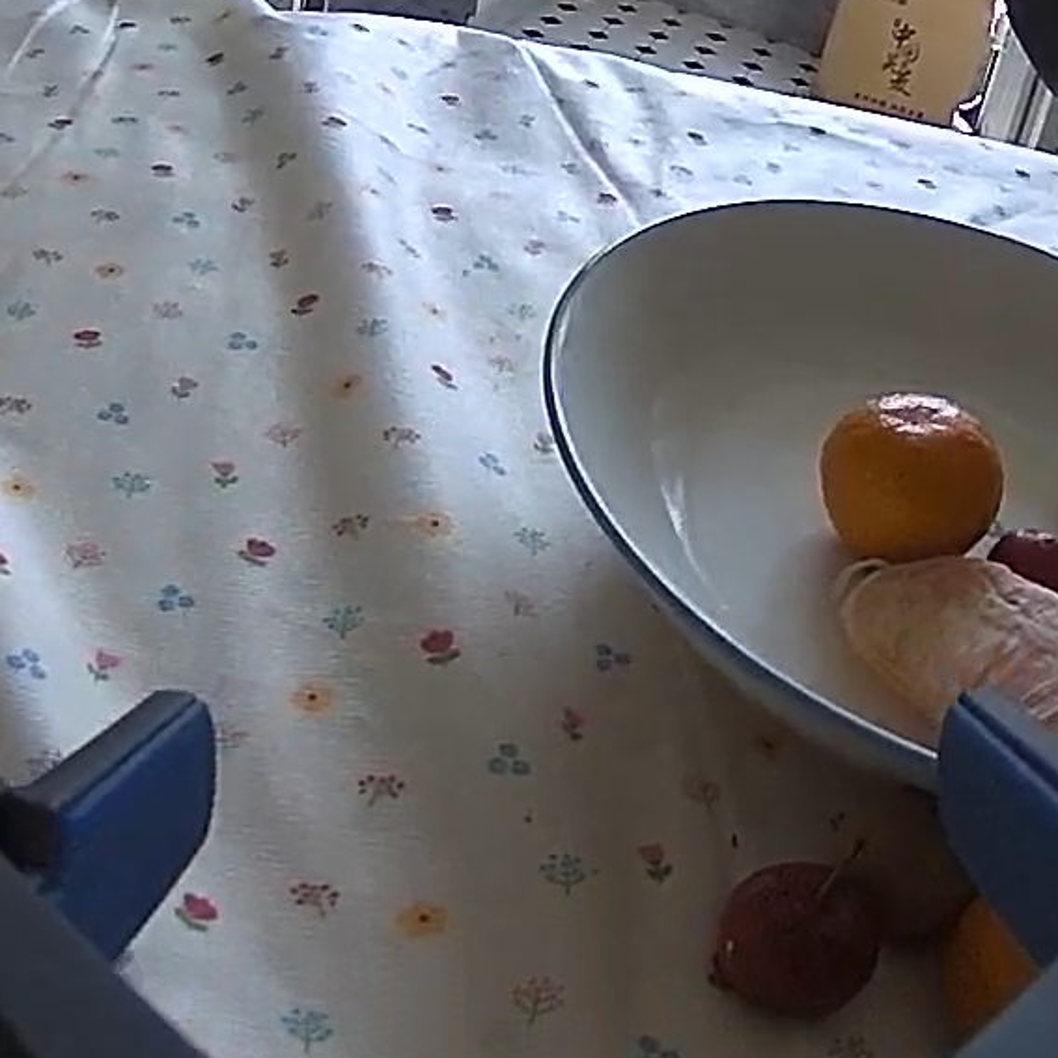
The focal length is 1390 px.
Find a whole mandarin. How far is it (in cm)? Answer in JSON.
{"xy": [909, 474], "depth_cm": 28.1}
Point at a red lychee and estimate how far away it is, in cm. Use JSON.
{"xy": [793, 930], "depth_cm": 20.3}
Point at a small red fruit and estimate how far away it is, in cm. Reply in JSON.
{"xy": [1045, 566], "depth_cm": 27.6}
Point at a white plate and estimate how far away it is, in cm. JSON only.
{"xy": [728, 333], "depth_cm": 33.4}
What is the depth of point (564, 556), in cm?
28.8
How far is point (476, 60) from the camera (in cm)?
49.6
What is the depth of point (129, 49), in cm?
45.3
